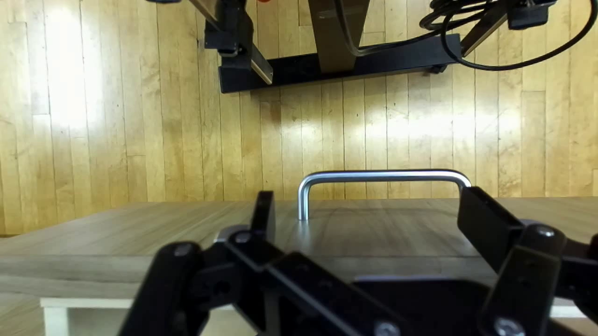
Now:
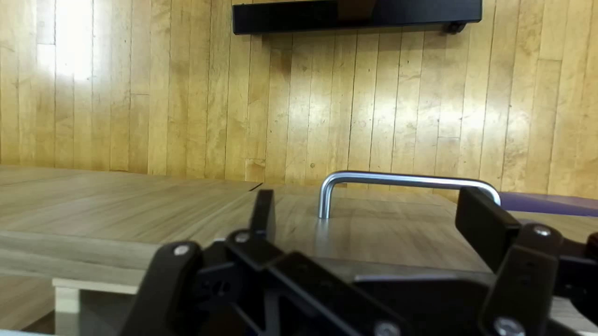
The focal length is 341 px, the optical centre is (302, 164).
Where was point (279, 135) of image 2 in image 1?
[274, 184]
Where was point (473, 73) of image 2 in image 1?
[460, 109]
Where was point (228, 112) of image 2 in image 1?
[223, 166]
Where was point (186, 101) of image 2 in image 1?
[181, 158]
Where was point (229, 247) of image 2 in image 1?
on the gripper
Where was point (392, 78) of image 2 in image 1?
[380, 121]
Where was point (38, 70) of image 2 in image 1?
[35, 139]
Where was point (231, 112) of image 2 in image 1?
[226, 166]
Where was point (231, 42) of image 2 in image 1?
[221, 98]
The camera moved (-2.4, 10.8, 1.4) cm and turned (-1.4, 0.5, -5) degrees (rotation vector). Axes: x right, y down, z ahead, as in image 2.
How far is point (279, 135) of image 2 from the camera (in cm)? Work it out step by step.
Same point in image 1: (274, 184)
Lens distortion: small
Without the rotation = (274, 184) rotated by (1.4, -0.5, 5) degrees = (270, 173)
Parallax in y = 173 − 135 = 38 px
Pixels from centre = 173 − 164 = 9 px
Depth = (focal length × move down − pixels from centre × move ahead) / parallax = (341 × 10.8 − 9 × 1.4) / 38 = (3682.8 − 12.6) / 38 = 3670.2 / 38 = 96.6 cm
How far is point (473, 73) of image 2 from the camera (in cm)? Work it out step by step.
Same point in image 1: (460, 109)
Lens distortion: small
Without the rotation = (460, 109) rotated by (1.4, -0.5, 5) degrees = (462, 115)
Parallax in y = 115 − 73 = 42 px
Pixels from centre = 115 − 164 = -49 px
Depth = (focal length × move down − pixels from centre × move ahead) / parallax = (341 × 10.8 − (-49) × 1.4) / 42 = (3682.8 − (-68.6)) / 42 = 3751.4 / 42 = 89.3 cm
